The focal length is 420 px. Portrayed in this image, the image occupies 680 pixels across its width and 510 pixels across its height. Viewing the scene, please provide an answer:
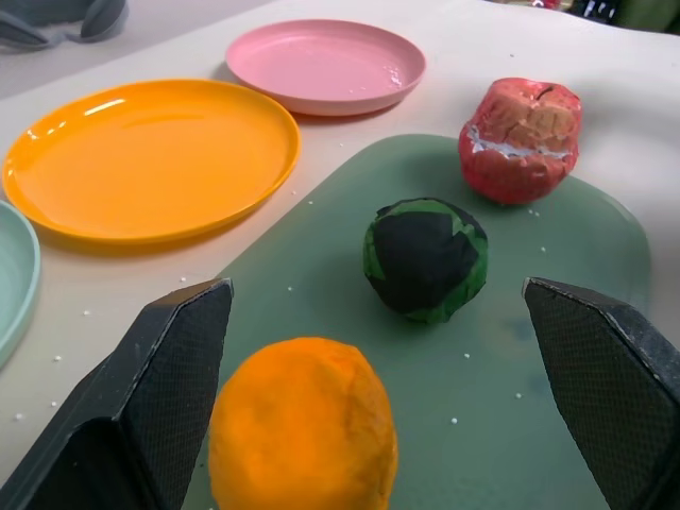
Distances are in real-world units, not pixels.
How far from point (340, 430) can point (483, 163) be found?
7.70 inches

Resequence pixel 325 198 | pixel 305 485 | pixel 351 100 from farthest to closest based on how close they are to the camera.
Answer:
pixel 351 100
pixel 325 198
pixel 305 485

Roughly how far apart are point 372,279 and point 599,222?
177 mm

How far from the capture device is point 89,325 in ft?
0.690

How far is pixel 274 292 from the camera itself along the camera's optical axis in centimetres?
22.8

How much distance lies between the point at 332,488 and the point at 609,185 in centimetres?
30.0

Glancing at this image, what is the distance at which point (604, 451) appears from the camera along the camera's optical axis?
7.3 centimetres

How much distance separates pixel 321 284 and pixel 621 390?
17.3cm

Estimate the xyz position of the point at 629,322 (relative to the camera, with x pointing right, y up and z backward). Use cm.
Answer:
(4.9, -1.1, -7.1)

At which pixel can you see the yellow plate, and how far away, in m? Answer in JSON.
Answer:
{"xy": [150, 159], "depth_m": 0.310}

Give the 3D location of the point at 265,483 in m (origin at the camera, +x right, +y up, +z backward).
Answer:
(-0.021, -0.065, -0.118)

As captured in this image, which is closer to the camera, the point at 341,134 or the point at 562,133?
the point at 562,133

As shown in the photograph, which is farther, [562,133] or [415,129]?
[415,129]

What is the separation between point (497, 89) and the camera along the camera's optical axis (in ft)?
0.835

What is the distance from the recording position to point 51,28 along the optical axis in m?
0.495

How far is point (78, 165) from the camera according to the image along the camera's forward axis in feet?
0.971

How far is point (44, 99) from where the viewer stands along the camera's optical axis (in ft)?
1.233

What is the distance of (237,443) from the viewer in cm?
12.5
